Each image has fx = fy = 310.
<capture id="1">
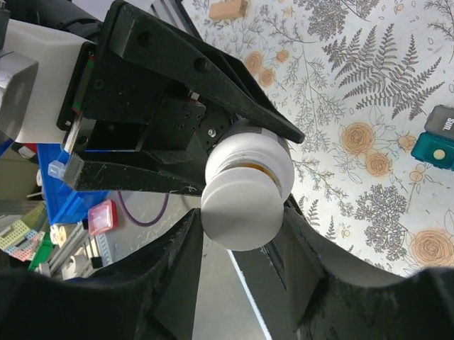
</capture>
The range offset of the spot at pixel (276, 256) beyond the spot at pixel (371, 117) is 6.9 cm.
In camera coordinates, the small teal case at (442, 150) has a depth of 28.8 cm.
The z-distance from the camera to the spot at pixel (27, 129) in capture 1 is 15.9 cm.
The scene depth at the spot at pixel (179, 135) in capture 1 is 23.3 cm.
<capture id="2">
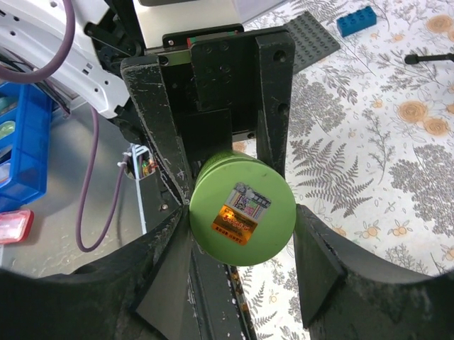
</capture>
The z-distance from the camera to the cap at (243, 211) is 13.6 cm.
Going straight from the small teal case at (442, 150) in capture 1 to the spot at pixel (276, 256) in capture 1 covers 24.4 cm.
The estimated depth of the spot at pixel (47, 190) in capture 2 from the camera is 69.2 cm.
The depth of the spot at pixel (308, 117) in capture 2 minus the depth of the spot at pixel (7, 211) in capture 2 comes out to -17.9 cm.
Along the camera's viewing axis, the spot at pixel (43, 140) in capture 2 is 74.8 cm out.
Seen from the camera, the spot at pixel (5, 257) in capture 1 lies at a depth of 235.5 cm.
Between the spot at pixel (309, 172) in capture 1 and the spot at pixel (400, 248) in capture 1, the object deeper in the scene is the spot at pixel (309, 172) in capture 1.
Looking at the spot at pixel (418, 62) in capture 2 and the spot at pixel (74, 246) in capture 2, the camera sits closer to the spot at pixel (418, 62) in capture 2.
